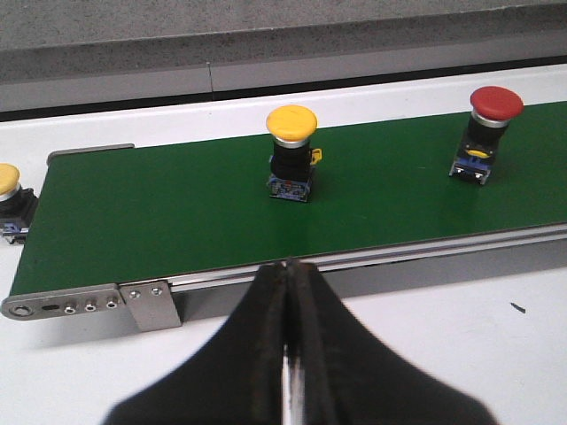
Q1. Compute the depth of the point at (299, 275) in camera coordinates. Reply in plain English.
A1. From where the picture was taken, the point at (299, 275) is about 10.8 cm away.

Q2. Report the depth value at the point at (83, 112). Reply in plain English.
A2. The camera's distance to the point at (83, 112) comes out to 56.8 cm.

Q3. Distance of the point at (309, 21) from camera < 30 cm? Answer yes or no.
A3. no

